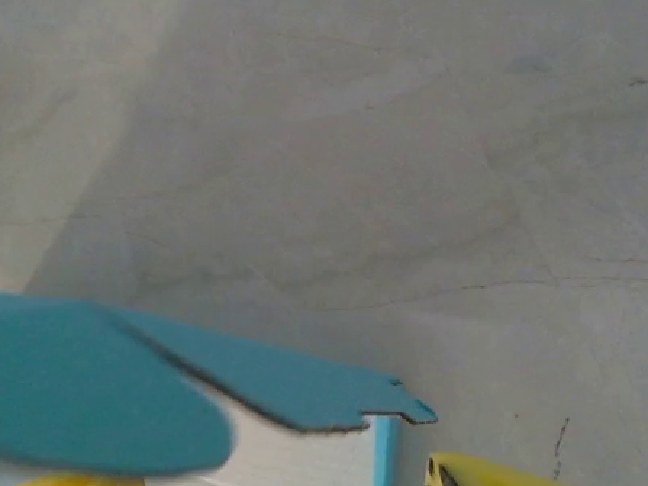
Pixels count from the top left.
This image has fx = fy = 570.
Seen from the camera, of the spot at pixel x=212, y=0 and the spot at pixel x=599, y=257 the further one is the spot at pixel x=212, y=0.
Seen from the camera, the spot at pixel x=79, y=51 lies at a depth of 27.9cm.
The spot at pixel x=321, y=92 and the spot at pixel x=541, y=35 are 8.1cm apart.
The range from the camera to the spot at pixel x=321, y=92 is 23.0cm.
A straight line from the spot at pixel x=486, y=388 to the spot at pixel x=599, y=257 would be 5.5cm long.
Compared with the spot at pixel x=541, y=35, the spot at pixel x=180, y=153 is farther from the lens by 4.3cm.
